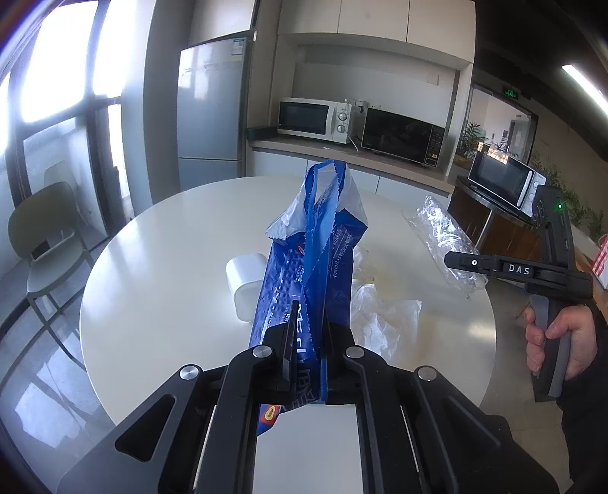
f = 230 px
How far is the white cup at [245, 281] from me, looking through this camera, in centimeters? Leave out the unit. 23.9
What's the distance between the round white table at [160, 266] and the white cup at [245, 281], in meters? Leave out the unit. 0.195
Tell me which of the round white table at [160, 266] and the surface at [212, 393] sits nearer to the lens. surface at [212, 393]
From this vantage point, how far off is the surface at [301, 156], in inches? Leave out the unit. 47.3
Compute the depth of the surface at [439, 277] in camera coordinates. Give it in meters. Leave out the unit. 0.374
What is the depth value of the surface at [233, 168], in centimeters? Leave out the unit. 127.8
